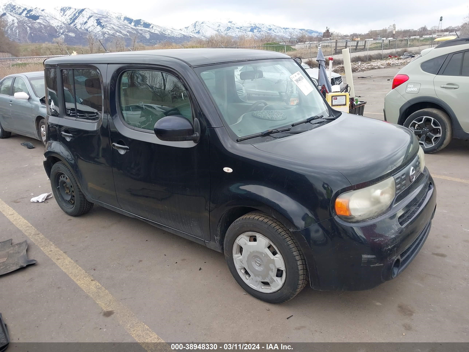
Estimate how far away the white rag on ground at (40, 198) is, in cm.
554.3
